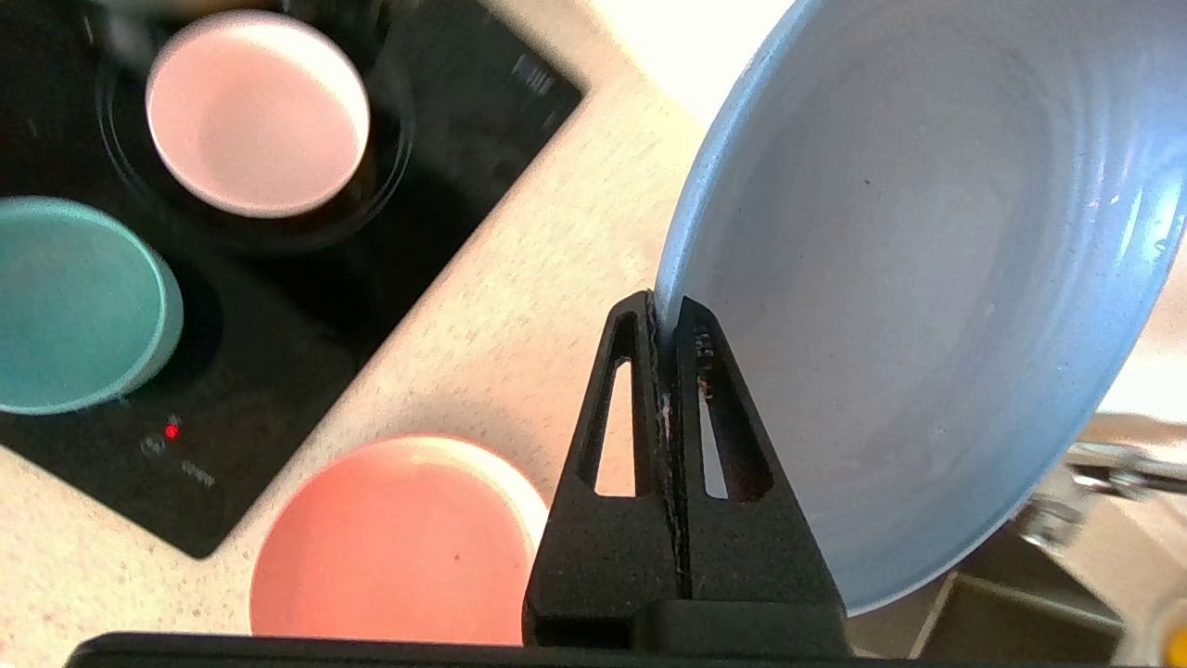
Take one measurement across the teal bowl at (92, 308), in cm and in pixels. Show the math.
Actual size ≈ 12.1 cm
Endpoints: (92, 208), (92, 406)
Apparent size = 406 − 208 = 198 px
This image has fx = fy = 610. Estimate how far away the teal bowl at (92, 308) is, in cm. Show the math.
Depth = focal length × actual size ÷ apparent size = 610 × 12.1 ÷ 198 = 37.3 cm
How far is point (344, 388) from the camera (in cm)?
42.7
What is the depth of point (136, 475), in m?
0.391
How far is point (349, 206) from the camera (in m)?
0.441
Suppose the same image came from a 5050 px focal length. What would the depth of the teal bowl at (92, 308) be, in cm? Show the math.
Depth = focal length × actual size ÷ apparent size = 5050 × 12.1 ÷ 198 = 308.6 cm
